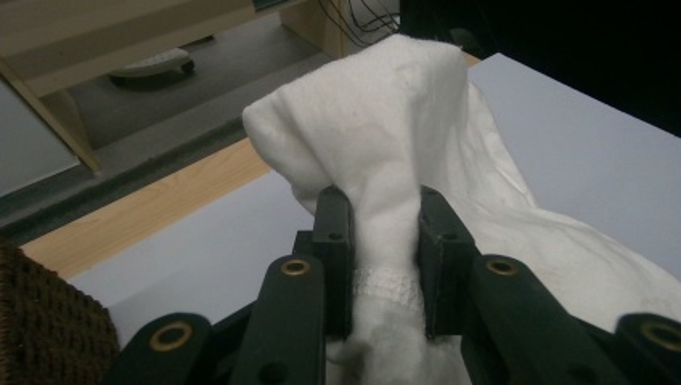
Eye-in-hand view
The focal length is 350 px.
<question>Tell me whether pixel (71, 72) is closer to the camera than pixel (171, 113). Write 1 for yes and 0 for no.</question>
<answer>1</answer>
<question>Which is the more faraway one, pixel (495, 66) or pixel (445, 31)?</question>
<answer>Pixel (445, 31).</answer>
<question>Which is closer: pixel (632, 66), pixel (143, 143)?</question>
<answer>Pixel (632, 66).</answer>
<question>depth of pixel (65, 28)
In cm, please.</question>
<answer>101.5 centimeters.</answer>
